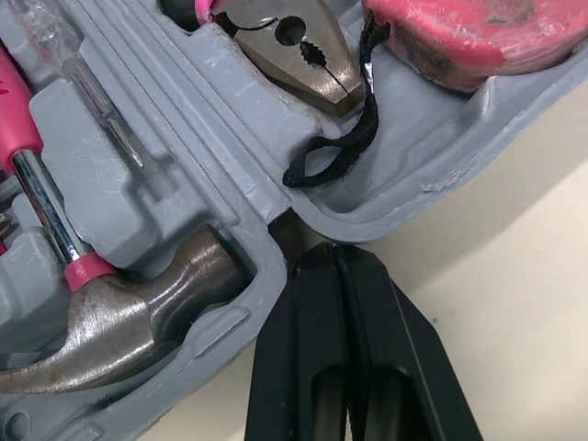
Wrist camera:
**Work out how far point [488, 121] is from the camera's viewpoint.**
3.4in

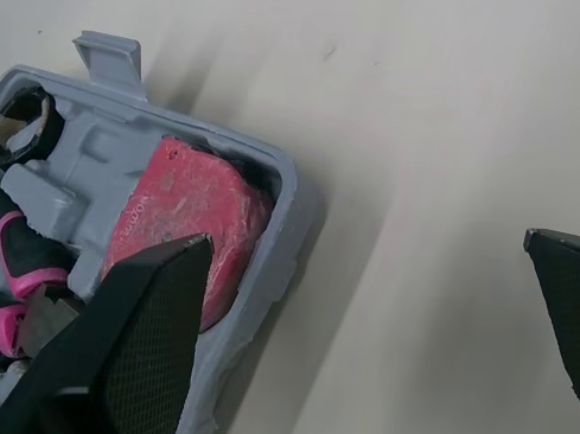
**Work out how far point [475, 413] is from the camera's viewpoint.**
4.1in

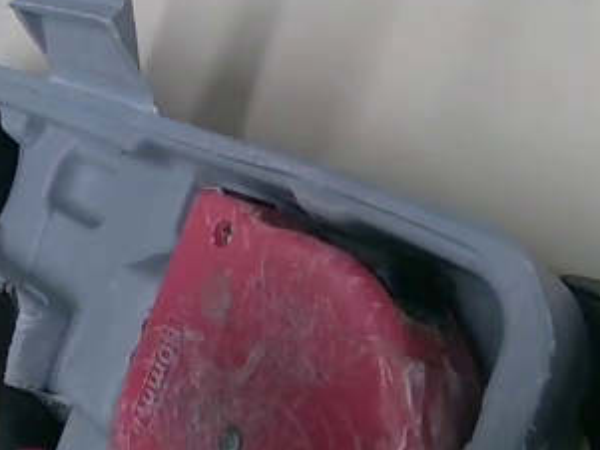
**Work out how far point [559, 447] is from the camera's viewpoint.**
3.5in

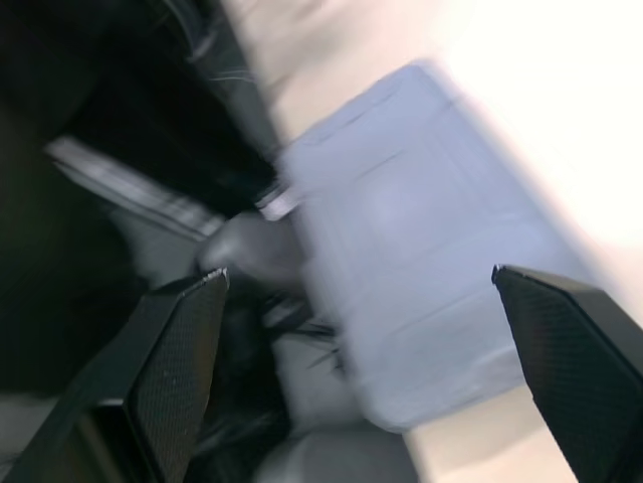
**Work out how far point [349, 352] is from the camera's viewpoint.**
7.1in

